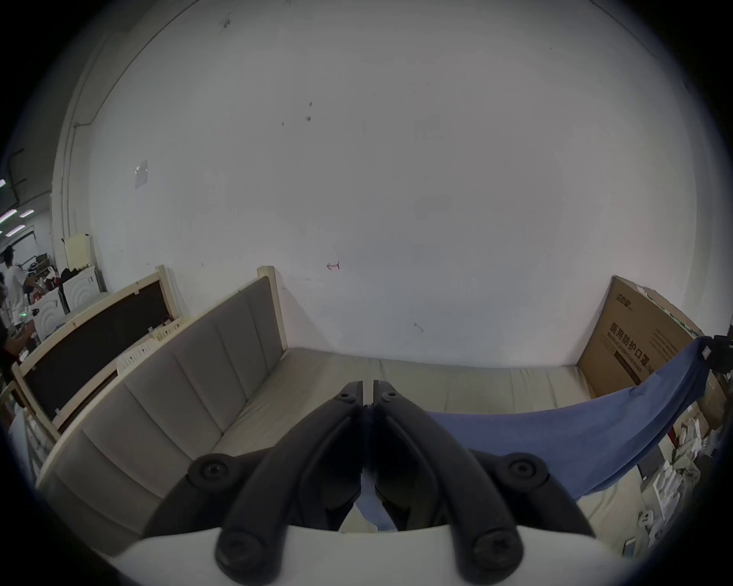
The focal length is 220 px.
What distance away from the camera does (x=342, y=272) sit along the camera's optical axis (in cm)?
78.1

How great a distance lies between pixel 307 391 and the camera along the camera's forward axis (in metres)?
0.71

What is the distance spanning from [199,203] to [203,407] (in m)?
0.87

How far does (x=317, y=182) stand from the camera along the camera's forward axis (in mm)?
662

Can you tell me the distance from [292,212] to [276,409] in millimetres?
691

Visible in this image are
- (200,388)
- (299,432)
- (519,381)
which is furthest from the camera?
(519,381)

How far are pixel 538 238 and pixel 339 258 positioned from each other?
0.72m

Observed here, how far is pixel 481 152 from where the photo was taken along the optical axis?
52.7 centimetres

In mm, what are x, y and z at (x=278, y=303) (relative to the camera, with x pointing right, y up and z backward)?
(-374, -41, -873)

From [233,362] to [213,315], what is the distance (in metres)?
0.17

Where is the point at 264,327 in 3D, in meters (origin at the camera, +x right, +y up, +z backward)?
(-0.385, -0.128, -0.758)

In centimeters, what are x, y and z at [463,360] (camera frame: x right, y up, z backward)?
(41.2, -28.4, -83.9)

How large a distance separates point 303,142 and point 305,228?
12.27 inches

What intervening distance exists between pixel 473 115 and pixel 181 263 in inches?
59.06

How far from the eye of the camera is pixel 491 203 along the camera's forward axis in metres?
0.59

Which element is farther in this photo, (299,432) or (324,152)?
(324,152)

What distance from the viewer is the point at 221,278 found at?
35.36 inches

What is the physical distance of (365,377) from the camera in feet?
2.58

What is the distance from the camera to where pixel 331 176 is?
646 mm

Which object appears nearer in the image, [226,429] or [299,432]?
[299,432]

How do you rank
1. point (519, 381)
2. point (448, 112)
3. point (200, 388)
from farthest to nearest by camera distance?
point (519, 381), point (448, 112), point (200, 388)

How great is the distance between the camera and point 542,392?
0.63 m

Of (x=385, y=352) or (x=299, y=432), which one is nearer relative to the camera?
(x=299, y=432)
